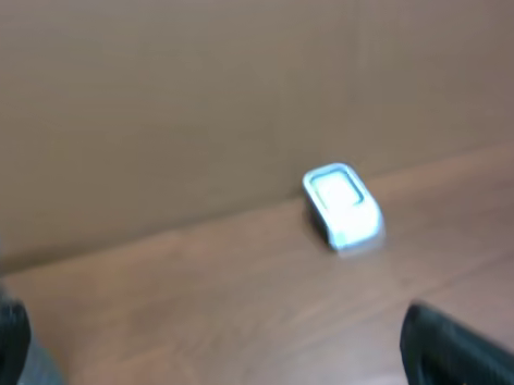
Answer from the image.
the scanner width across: 4.1 inches
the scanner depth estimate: 23.9 inches
